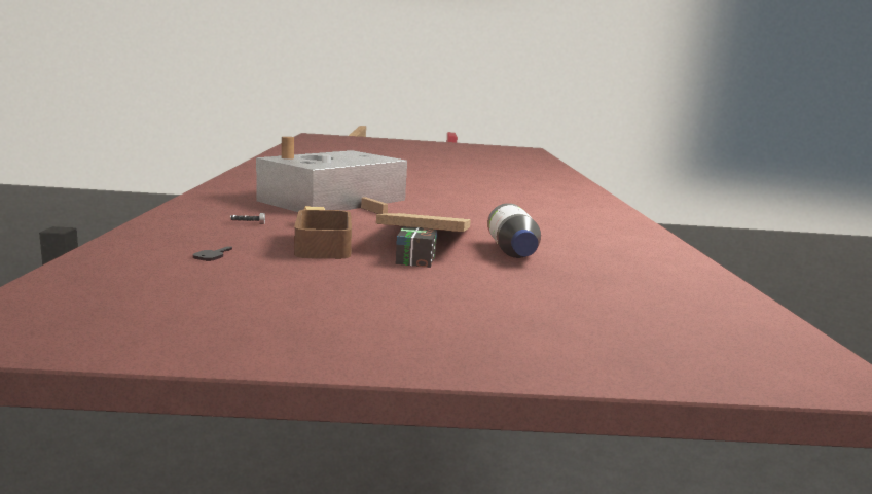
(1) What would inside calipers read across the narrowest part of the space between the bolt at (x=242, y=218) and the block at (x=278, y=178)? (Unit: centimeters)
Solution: 8.0
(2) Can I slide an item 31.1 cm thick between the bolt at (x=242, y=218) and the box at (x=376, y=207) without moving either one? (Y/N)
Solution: N
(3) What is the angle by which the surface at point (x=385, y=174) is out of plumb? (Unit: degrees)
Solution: 0
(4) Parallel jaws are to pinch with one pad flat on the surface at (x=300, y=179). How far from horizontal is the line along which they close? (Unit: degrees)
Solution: 0
